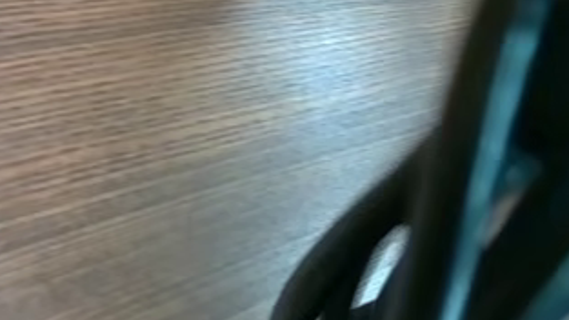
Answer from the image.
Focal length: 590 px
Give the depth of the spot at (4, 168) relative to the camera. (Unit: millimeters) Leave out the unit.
227
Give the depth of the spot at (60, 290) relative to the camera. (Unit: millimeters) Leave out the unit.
242
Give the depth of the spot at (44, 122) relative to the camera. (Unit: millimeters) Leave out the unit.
232
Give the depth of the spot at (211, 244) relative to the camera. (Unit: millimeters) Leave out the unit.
276
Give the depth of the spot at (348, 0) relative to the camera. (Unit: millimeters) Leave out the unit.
300
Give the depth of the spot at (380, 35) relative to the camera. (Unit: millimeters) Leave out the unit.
314
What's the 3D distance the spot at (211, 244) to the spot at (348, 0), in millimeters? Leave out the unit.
137
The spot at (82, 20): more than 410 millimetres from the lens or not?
No
